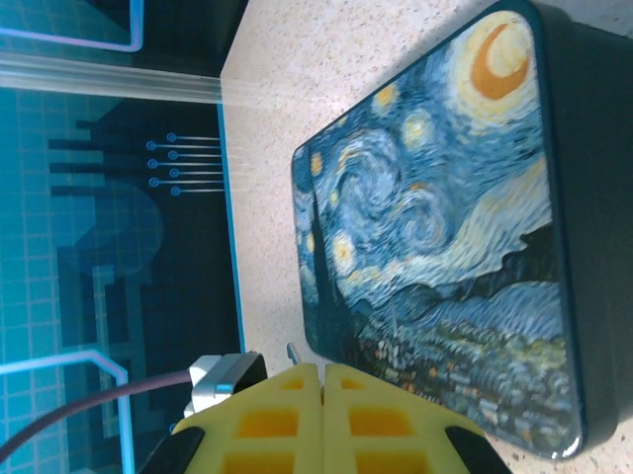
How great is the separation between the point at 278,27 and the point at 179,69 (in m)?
0.37

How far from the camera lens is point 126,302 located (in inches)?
27.61

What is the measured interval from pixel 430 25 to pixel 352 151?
117 mm

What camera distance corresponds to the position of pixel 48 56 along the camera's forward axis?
0.66 metres

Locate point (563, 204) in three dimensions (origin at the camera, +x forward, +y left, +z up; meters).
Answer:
(0.097, -0.062, 0.009)

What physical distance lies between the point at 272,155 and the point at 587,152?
1.420ft

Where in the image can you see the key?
(293,354)

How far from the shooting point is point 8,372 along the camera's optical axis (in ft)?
2.02

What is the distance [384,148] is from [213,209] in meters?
0.68

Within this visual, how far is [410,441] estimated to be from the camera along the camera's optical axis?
0.198 feet

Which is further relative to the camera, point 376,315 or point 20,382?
point 20,382

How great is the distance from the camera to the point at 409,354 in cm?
15.3

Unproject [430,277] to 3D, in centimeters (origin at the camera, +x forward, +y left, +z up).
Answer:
(13.9, -4.1, -1.3)

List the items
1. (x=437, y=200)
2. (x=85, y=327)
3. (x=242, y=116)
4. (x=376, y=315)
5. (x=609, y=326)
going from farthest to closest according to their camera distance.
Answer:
(x=85, y=327), (x=242, y=116), (x=376, y=315), (x=437, y=200), (x=609, y=326)

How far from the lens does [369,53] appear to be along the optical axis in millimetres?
294

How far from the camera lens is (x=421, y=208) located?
0.14 meters

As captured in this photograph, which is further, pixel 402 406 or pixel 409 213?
pixel 409 213

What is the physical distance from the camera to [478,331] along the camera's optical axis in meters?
0.12
